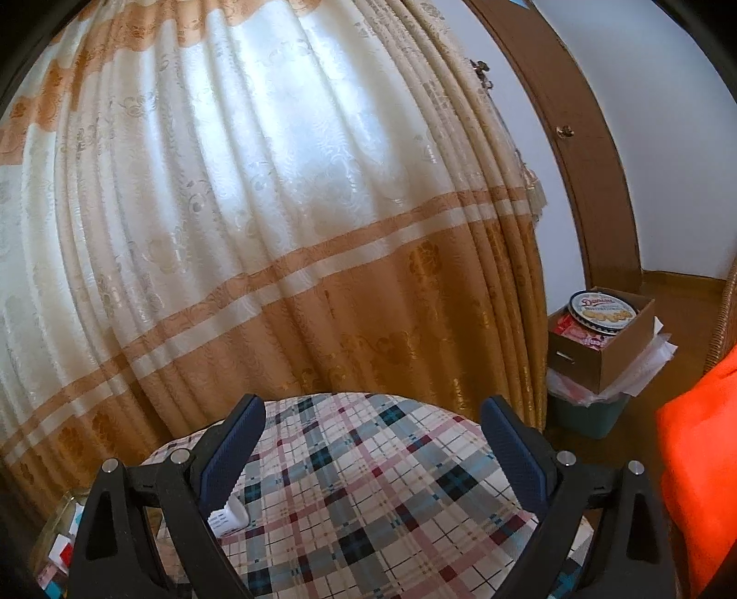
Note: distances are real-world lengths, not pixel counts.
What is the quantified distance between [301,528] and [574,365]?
2.546 feet

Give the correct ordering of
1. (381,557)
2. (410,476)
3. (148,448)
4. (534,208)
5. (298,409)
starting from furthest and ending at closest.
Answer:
(534,208)
(148,448)
(298,409)
(410,476)
(381,557)

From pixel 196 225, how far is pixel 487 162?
0.567m

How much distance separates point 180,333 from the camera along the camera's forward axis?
0.379m

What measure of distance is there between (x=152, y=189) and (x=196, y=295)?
20.7 centimetres

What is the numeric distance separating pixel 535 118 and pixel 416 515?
1221 millimetres

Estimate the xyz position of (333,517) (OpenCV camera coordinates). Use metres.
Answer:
(-0.029, 0.153, 0.176)

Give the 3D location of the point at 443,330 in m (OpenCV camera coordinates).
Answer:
(0.166, 0.030, 0.642)

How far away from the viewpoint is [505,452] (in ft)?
0.271

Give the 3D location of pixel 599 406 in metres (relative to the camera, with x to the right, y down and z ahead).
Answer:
(0.607, 0.236, 0.546)

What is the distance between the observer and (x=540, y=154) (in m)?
0.767

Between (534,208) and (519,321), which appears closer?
(519,321)

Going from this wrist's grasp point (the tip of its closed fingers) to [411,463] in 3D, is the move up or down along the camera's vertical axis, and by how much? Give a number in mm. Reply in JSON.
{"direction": "down", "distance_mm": 78}

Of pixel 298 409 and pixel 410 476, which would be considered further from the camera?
pixel 298 409

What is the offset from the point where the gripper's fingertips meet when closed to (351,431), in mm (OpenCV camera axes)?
(-22, 77, 137)

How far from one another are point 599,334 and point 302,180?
0.834 m

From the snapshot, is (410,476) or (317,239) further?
(317,239)

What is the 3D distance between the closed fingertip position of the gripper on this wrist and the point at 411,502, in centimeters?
10.2

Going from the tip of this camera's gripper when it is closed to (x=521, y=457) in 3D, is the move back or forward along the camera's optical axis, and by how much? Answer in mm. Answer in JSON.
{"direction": "back", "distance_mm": 58}

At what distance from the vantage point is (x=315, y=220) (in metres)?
0.503

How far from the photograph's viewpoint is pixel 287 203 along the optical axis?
1.425ft

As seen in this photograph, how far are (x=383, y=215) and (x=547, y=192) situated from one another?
27.96 inches

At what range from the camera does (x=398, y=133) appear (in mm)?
481

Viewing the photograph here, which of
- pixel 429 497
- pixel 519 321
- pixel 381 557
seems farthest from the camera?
pixel 519 321

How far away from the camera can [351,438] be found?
0.841 feet

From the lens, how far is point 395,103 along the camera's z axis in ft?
1.466

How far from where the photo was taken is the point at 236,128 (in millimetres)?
374
